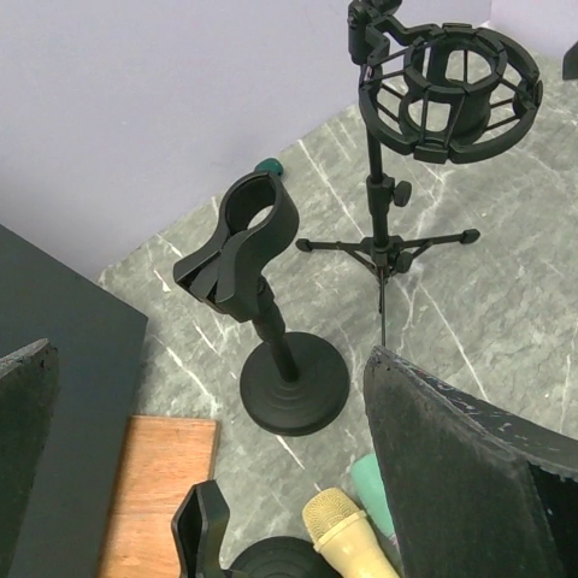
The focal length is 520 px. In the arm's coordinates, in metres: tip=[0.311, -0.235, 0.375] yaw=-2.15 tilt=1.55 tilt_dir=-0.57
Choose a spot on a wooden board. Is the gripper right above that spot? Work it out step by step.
Wooden board: pixel (167, 456)
Spot straight below the gripper: (333, 577)
Error right in the picture ≈ -0.147 m
Error up in the picture ≈ 0.107 m
Picture right, in the arm's axes = (cos(yaw), sin(yaw)) = (cos(-2.15), sin(-2.15)) = (-0.547, -0.837)
Picture up, in the arm's axes = (-sin(yaw), cos(yaw)) = (0.837, -0.547)
Move = error right × picture right + error up × picture up = -0.147 × (-0.547, -0.837) + 0.107 × (0.837, -0.547) = (0.170, 0.065) m
Goal = tip + move = (0.311, -0.235) + (0.170, 0.065) = (0.481, -0.170) m
Distance to move = √(0.170² + 0.065²) = 0.182 m
Lined up (within 0.02 m)? 0.182 ≥ 0.02, so no
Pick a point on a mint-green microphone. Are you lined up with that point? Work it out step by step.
Mint-green microphone: pixel (370, 496)
Spot straight below the gripper: (333, 577)
Error right in the picture ≈ 0.039 m
Error up in the picture ≈ 0.050 m
Picture right, in the arm's axes = (cos(yaw), sin(yaw)) = (cos(-2.15), sin(-2.15)) = (-0.547, -0.837)
Picture up, in the arm's axes = (-sin(yaw), cos(yaw)) = (0.837, -0.547)
Move = error right × picture right + error up × picture up = 0.039 × (-0.547, -0.837) + 0.050 × (0.837, -0.547) = (0.021, -0.060) m
Goal = tip + move = (0.311, -0.235) + (0.021, -0.060) = (0.332, -0.295) m
Distance to move = √(0.021² + (-0.060)²) = 0.064 m
Lined up (within 0.02 m)? 0.064 ≥ 0.02, so no
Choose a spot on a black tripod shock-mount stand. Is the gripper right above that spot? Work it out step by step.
Black tripod shock-mount stand: pixel (388, 45)
Spot straight below the gripper: (333, 577)
Error right in the picture ≈ 0.088 m
Error up in the picture ≈ 0.231 m
Picture right, in the arm's axes = (cos(yaw), sin(yaw)) = (cos(-2.15), sin(-2.15)) = (-0.547, -0.837)
Picture up, in the arm's axes = (-sin(yaw), cos(yaw)) = (0.837, -0.547)
Move = error right × picture right + error up × picture up = 0.088 × (-0.547, -0.837) + 0.231 × (0.837, -0.547) = (0.145, -0.200) m
Goal = tip + move = (0.311, -0.235) + (0.145, -0.200) = (0.456, -0.435) m
Distance to move = √(0.145² + (-0.200)²) = 0.247 m
Lined up (within 0.02 m)? 0.247 ≥ 0.02, so no
